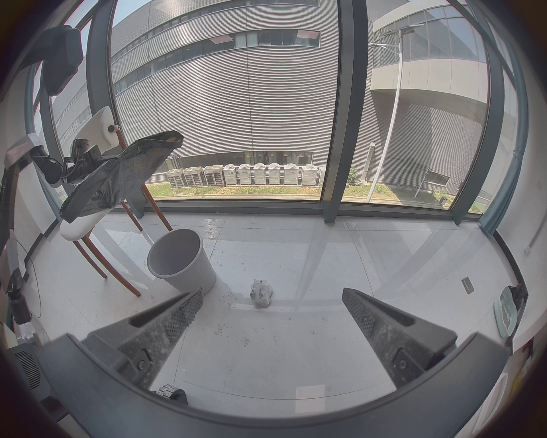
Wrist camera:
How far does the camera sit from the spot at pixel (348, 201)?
38.0 in
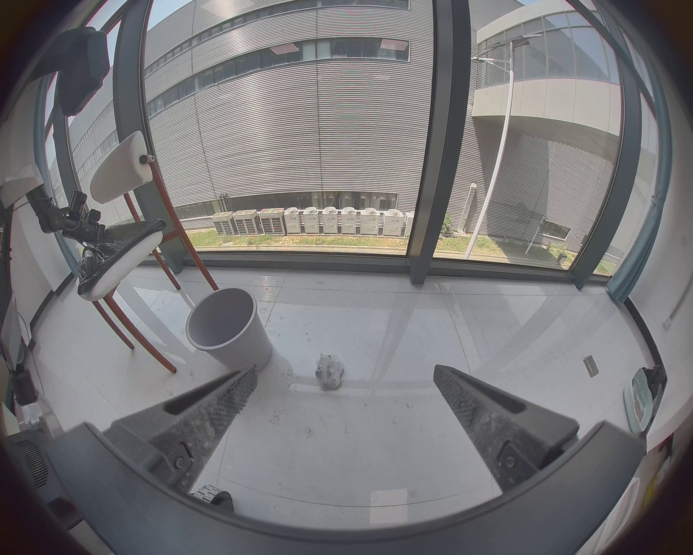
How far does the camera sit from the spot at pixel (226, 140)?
25.2 in
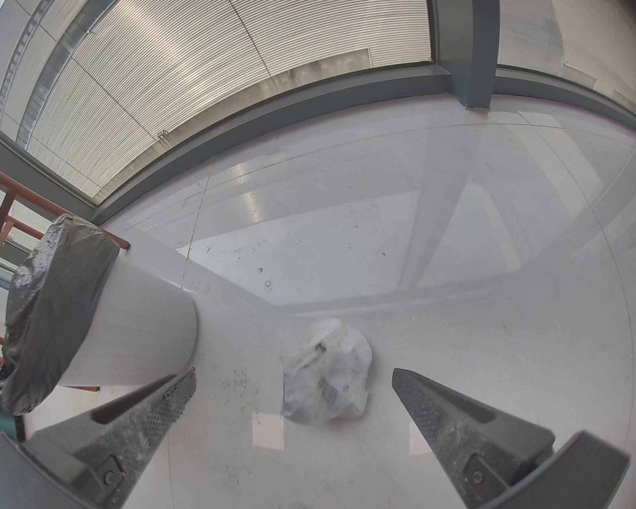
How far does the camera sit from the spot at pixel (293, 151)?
17.0 in
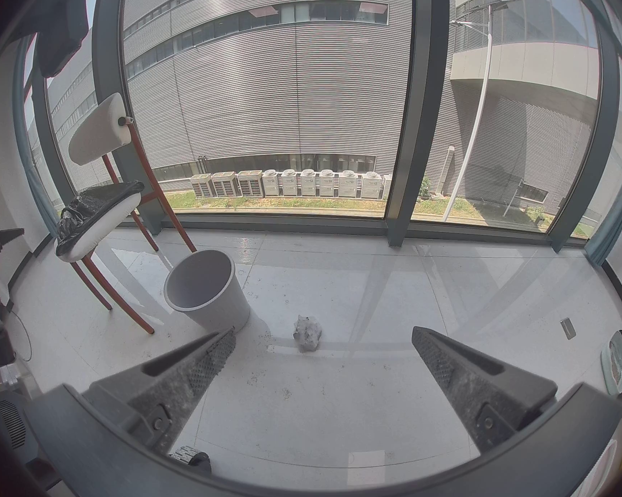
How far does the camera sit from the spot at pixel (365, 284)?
29.0 in
